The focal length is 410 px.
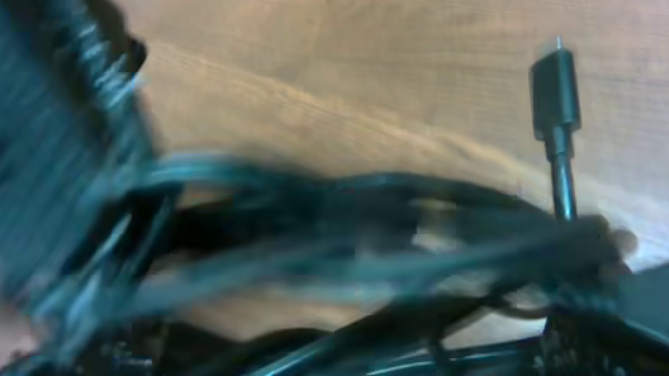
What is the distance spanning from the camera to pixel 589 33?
0.311m

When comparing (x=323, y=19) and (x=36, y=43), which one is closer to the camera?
(x=36, y=43)

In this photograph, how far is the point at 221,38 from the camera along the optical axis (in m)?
0.525

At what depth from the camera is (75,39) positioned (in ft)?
0.231

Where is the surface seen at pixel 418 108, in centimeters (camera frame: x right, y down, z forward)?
(7.3, -6.9, 35.2)

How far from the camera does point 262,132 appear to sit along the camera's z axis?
422mm

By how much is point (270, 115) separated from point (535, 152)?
0.840 feet

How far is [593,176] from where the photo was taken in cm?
26.9

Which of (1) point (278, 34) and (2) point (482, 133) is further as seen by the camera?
(1) point (278, 34)

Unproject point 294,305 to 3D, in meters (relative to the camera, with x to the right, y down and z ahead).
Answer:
(-0.031, 0.093, 0.329)

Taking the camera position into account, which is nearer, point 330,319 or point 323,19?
point 330,319

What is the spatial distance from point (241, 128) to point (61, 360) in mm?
384

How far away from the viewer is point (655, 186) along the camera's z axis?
251 millimetres

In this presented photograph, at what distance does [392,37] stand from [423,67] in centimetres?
5.6

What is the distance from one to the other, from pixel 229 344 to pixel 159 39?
45.4cm

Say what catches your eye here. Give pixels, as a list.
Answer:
- plug (554, 84)

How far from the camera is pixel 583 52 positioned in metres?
0.307

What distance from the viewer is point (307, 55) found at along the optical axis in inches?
17.35
